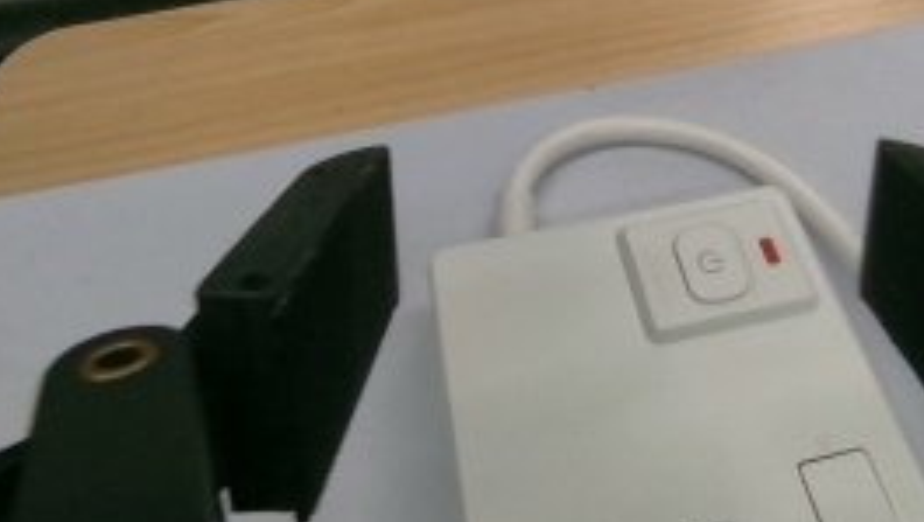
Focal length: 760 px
Tapping the power strip on its left edge sends it which way, toward the centre or away from the centre of the image?
(A) toward the centre
(B) away from the centre
(B) away from the centre
Which half, top or bottom, does the power strip occupy after the frame is given a three-quarter turn clockwise?
(A) bottom
(B) top
(B) top
